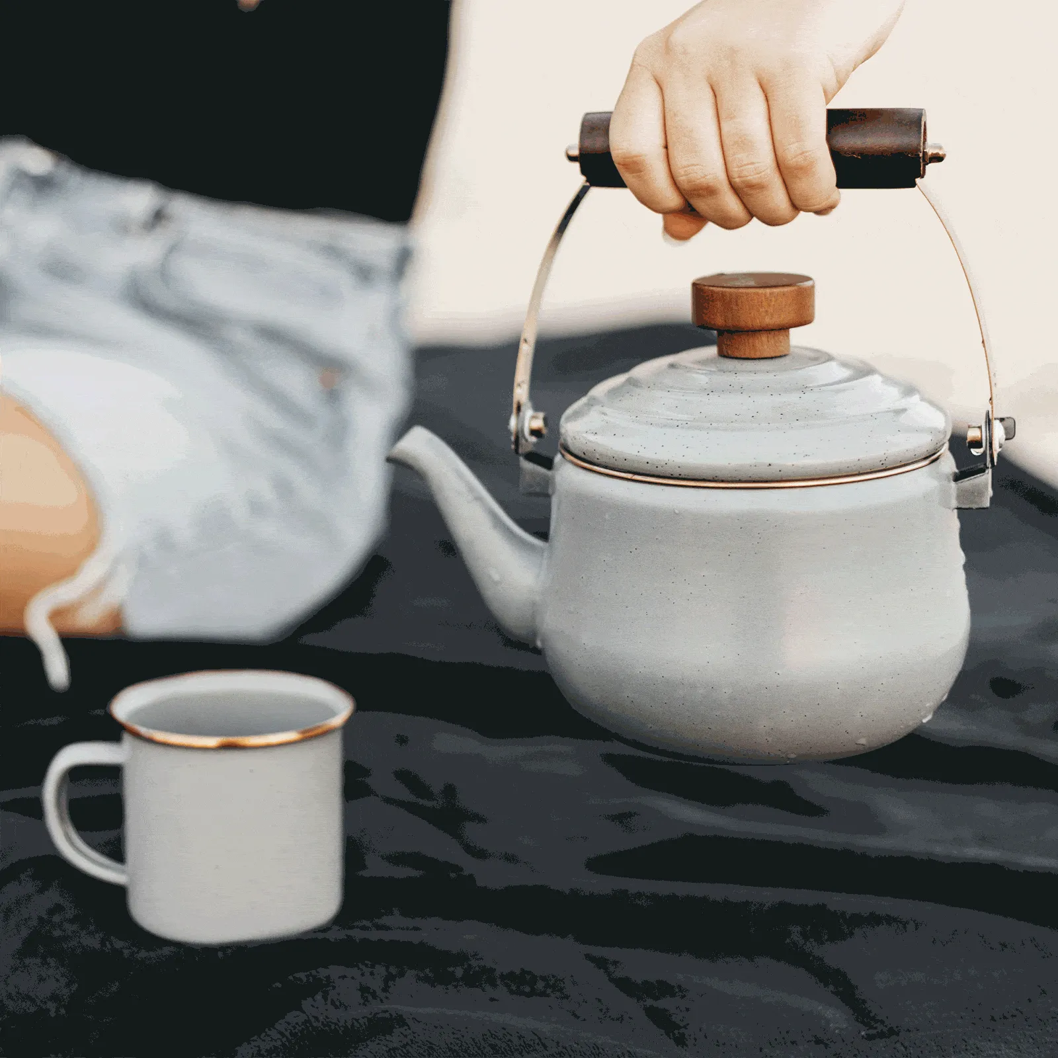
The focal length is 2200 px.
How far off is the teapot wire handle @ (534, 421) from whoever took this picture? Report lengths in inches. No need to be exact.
It's about 33 inches away.
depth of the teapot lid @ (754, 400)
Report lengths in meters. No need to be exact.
0.77 meters, roughly.
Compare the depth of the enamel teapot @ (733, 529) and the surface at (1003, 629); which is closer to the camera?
Going with the enamel teapot @ (733, 529).
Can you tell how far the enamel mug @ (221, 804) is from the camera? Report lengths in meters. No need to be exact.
Close to 0.77 meters.
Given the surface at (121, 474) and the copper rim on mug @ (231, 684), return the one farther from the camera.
The surface at (121, 474) is further away.
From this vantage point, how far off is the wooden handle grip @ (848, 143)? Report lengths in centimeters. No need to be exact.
77 centimeters, roughly.
